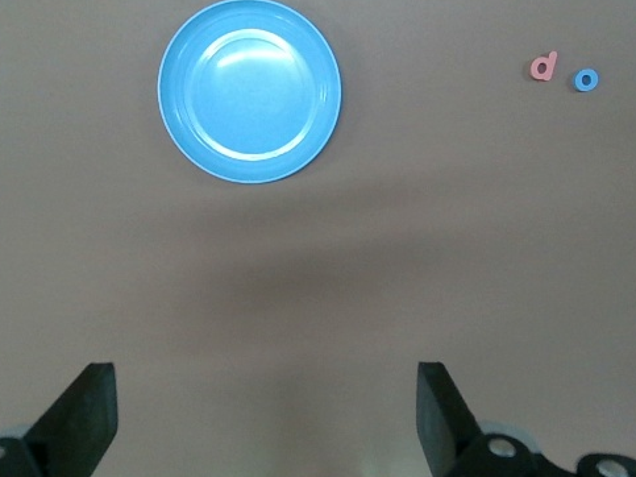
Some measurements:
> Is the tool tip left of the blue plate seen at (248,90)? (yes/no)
No
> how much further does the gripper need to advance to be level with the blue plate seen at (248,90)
About 16.4 in
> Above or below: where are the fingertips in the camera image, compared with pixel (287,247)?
Below
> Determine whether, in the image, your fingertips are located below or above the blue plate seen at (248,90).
Below
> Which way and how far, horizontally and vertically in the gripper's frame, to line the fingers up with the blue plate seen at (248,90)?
Left by 1.9 in / up by 5.0 in
